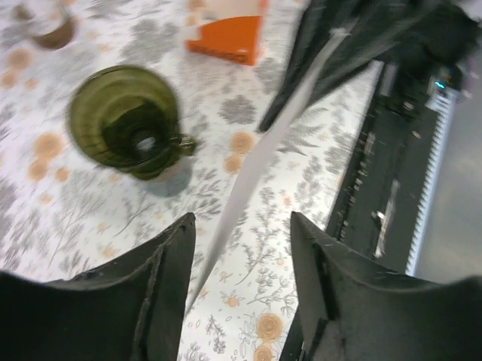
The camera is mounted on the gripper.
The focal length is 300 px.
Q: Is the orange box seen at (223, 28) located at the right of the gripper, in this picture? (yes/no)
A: no
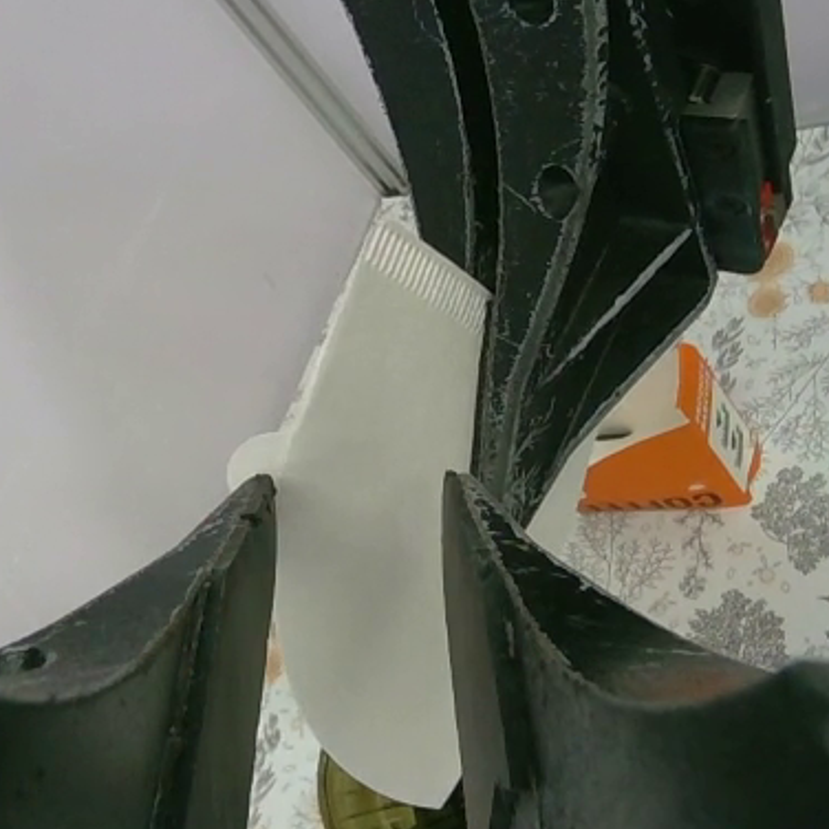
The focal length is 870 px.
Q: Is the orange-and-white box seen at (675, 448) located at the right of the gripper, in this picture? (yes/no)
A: yes
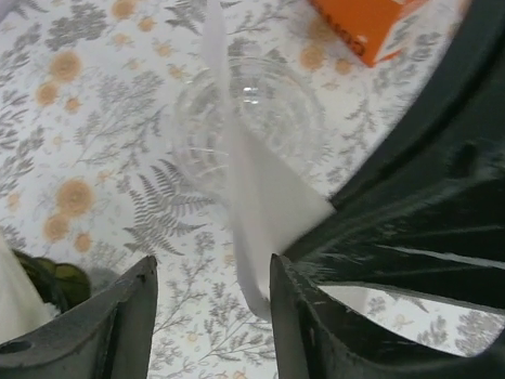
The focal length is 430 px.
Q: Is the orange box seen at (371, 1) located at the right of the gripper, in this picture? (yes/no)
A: yes
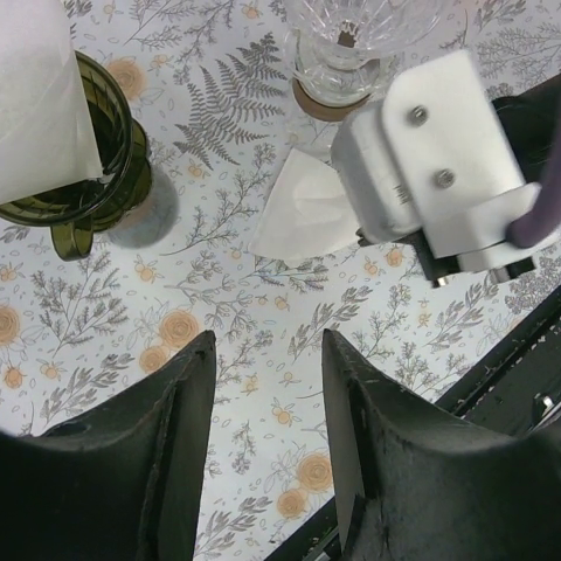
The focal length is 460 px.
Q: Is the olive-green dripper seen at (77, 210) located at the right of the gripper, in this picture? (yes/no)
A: no
